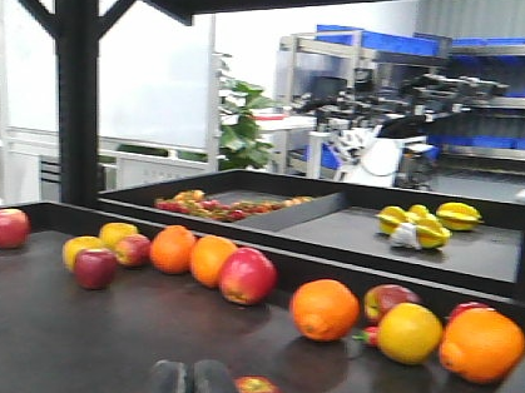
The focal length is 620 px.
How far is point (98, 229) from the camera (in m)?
1.424
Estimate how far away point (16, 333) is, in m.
0.905
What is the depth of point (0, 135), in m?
3.286
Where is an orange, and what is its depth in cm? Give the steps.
Position in the image: (323, 307)
Endpoints: (290, 310), (358, 310)
Span in the image = 358 - 290 = 68 px
True span ≈ 9.6 cm
Depth = focal length * true span / span in the image = 620 * 9.6 / 68 = 87.5 cm
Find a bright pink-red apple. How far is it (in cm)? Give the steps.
Position in the image: (248, 275)
Endpoints: (226, 298), (266, 258)
Span in the image = sqrt((266 - 226)^2 + (298 - 258)^2) = 57 px
True span ≈ 9.4 cm
Depth = focal length * true span / span in the image = 620 * 9.4 / 57 = 102.2 cm
